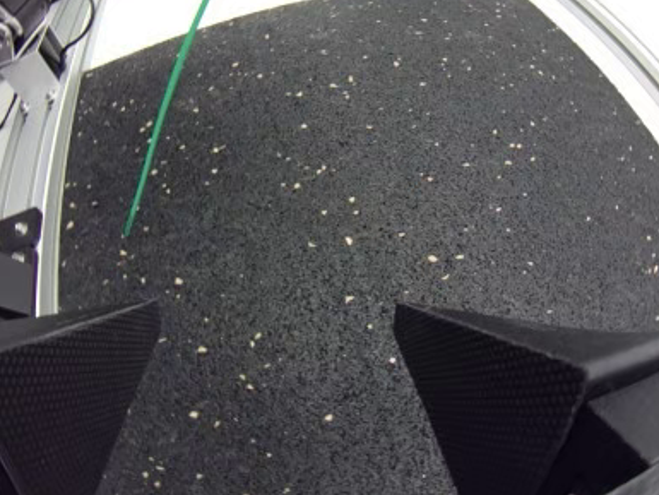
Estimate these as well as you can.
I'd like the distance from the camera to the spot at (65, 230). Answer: around 28.6 cm
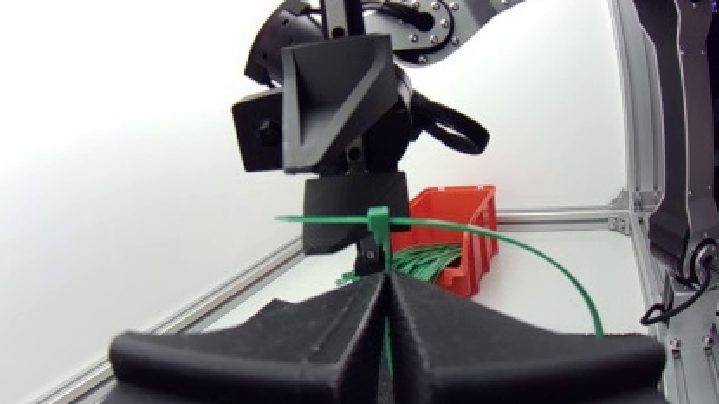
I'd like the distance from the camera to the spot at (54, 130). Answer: around 45.3 cm
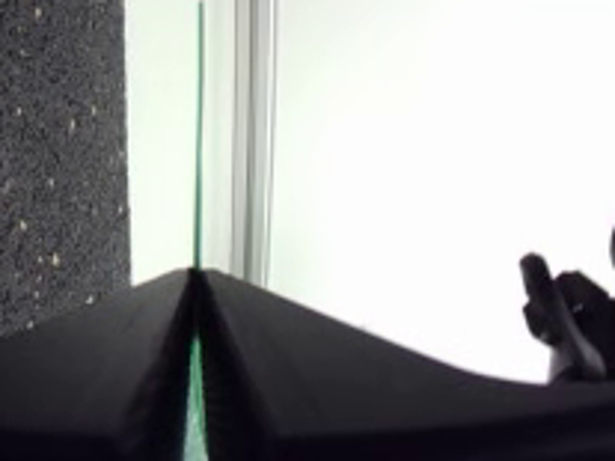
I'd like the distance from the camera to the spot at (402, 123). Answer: around 75.8 cm
